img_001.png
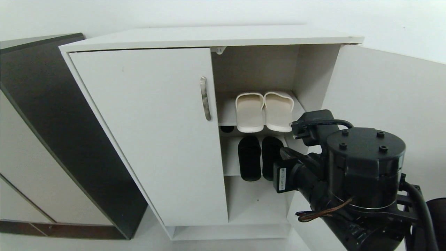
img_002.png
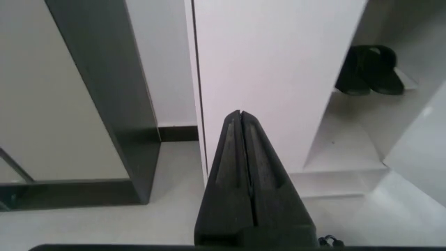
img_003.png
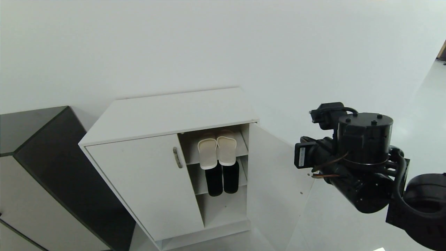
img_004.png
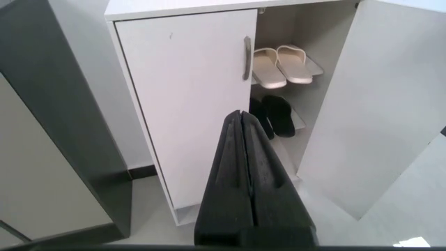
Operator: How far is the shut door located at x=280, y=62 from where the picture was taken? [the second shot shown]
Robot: About 389 mm
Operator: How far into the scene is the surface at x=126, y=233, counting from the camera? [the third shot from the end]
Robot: About 627 mm
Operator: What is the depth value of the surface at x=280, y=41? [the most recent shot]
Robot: About 769 mm
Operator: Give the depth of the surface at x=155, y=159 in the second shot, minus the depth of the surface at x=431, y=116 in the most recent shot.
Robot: 312 mm
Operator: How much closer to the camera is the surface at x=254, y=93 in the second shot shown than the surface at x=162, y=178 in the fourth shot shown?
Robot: 239 mm
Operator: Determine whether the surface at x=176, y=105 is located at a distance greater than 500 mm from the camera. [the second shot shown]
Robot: Yes
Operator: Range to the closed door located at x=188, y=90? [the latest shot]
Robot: About 495 mm
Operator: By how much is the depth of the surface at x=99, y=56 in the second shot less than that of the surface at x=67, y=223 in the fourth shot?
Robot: 270 mm
